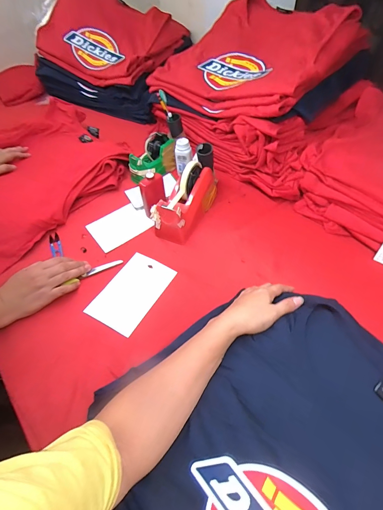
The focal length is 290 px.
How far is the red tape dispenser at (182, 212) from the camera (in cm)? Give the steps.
Endpoints: (156, 235), (216, 181)
True span ≈ 18.3 cm
Span in the image = sqrt((216 - 156)^2 + (235 - 181)^2) = 81 px
Distance = focal length * true span / span in the image = 290 * 18.3 / 81 = 65.5 cm
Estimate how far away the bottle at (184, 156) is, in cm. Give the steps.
Endpoints: (177, 139), (181, 174)
True span ≈ 9.4 cm
Span in the image = sqrt((181 - 177)^2 + (174 - 139)^2) = 35 px
Distance = focal length * true span / span in the image = 290 * 9.4 / 35 = 77.9 cm
